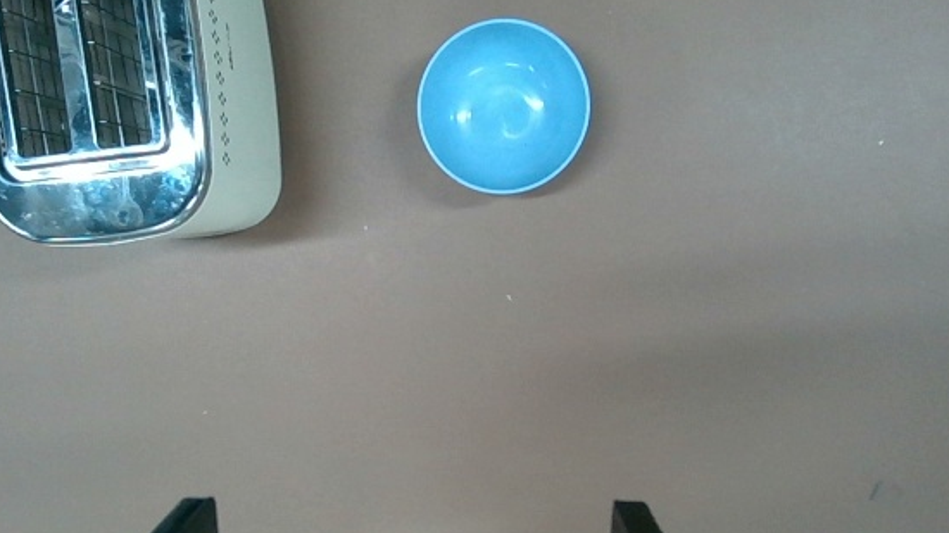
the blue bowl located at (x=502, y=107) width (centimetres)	14
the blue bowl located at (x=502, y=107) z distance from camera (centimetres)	56
